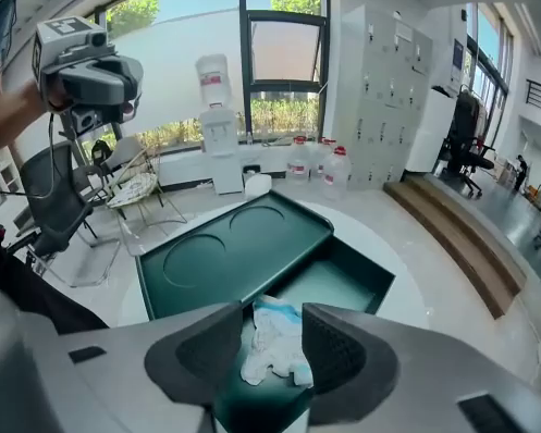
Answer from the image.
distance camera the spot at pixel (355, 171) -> roughly 175.3 centimetres
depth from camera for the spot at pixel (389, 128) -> roughly 146.5 centimetres
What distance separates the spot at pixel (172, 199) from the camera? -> roughly 188.9 centimetres
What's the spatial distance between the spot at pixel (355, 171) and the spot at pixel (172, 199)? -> roughly 222.9 centimetres
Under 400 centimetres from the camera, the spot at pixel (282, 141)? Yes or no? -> yes
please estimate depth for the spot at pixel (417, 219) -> roughly 146.9 centimetres
